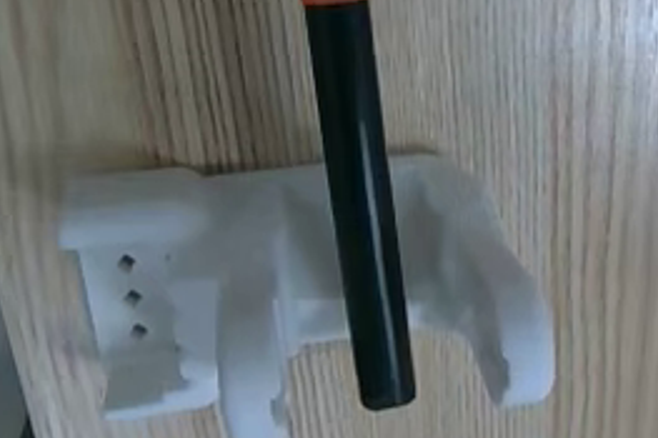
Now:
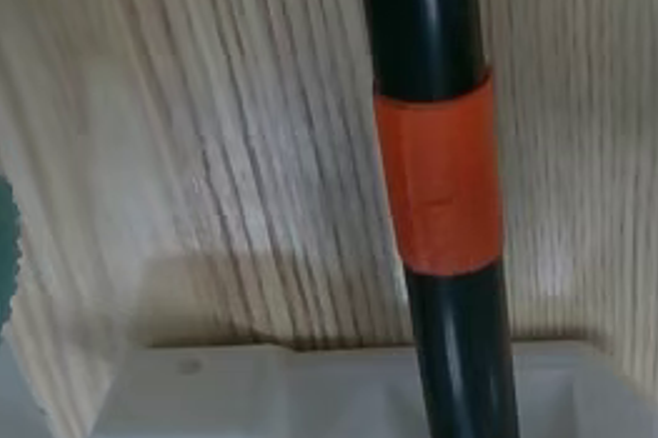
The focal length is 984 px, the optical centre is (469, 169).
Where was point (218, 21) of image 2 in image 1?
out of view
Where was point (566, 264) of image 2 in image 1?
[408, 87]
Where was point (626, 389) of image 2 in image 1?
[458, 177]
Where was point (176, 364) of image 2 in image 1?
[119, 175]
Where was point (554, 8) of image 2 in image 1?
out of view
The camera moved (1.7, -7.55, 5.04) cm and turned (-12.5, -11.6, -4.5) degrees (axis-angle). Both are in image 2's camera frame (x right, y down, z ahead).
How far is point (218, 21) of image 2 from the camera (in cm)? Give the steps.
Match in image 1: out of view, so can't triangulate
Depth: about 12.5 cm
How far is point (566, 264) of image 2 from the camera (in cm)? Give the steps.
Match in image 1: (408, 87)
Lens distortion: small
Corrected for the turn = (408, 87) rotated by (12.5, 11.6, 4.5) degrees = (626, -136)
Parallax in y = -136 - 264 = -400 px
Pixels from centre = -136 - 169 = -305 px
Depth = (focal length * move down - pixels from centre * move ahead) / parallax = (984 * (-7.55) - (-305) * 5.04) / (-400) = (-7429.2 - (-1537.2)) / (-400) = -5892 / (-400) = 14.7 cm
